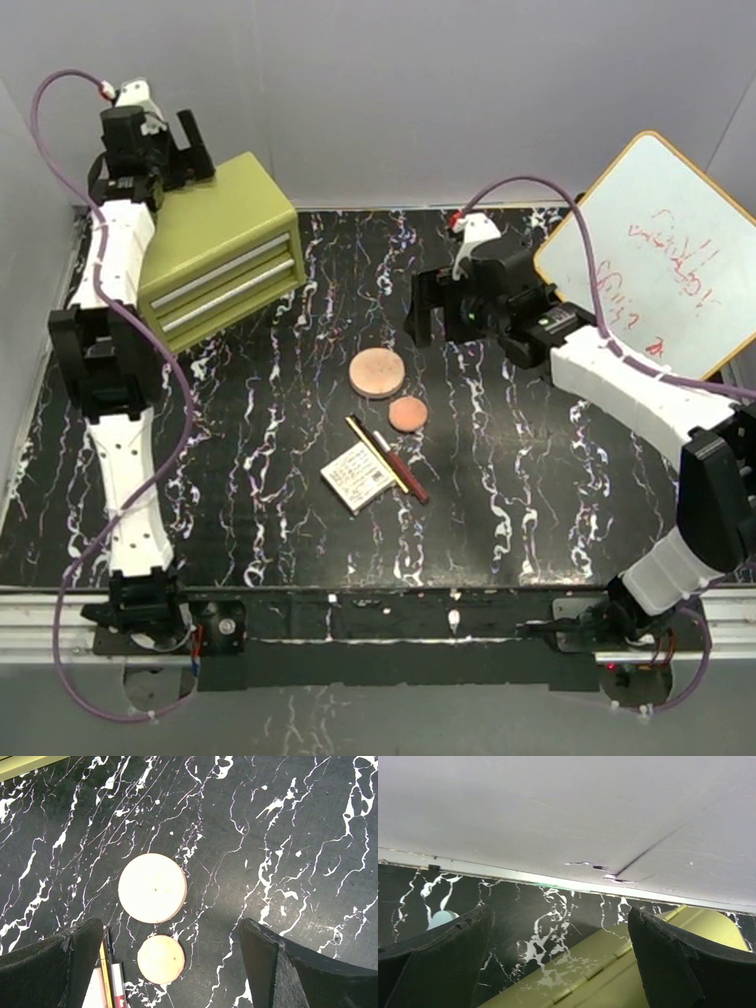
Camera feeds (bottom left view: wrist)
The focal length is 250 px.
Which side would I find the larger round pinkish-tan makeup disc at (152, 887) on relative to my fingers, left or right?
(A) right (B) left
B

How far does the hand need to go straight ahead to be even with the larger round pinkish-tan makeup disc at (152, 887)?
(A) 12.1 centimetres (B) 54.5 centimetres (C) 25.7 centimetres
A

